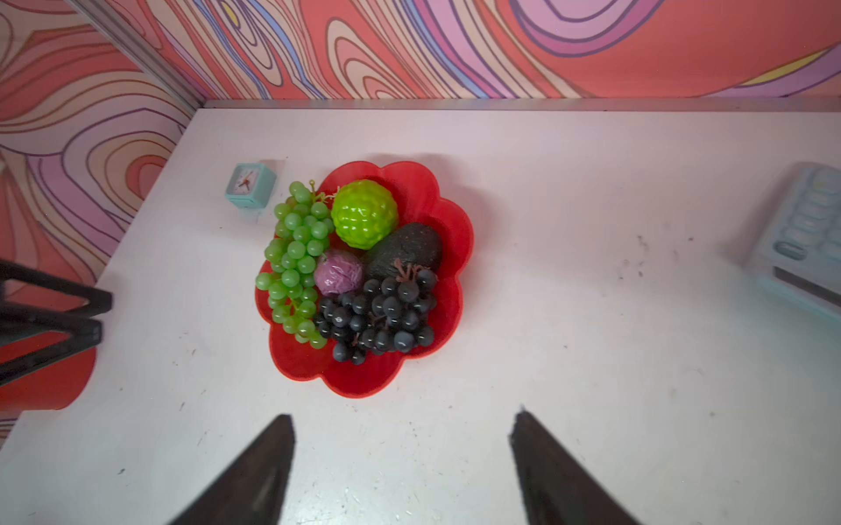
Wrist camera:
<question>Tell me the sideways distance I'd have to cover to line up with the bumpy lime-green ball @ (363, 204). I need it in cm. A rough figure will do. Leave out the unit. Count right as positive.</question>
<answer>-5</answer>
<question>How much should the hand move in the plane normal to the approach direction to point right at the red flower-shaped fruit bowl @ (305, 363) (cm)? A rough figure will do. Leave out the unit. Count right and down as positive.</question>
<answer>-11, 14</answer>
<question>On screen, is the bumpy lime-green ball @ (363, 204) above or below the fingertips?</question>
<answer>Above</answer>
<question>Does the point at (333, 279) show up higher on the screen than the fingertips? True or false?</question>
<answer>True</answer>
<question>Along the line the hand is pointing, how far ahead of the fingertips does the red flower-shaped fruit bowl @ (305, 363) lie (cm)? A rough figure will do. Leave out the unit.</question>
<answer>17</answer>
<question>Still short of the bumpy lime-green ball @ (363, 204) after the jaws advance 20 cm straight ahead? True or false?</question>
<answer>True</answer>
